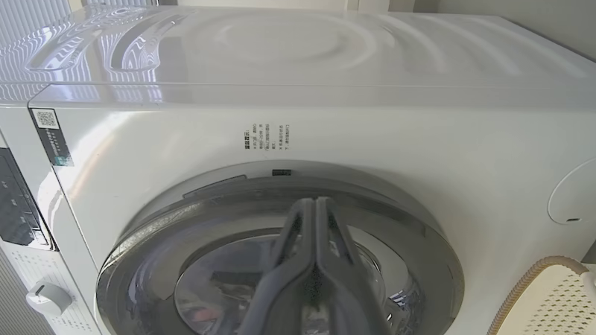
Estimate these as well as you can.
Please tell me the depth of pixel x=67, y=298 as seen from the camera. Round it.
47 cm

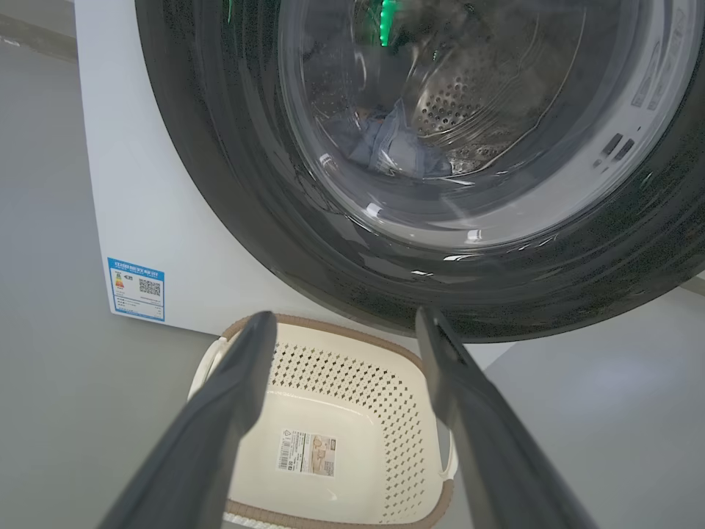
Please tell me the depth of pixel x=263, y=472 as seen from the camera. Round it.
44 cm

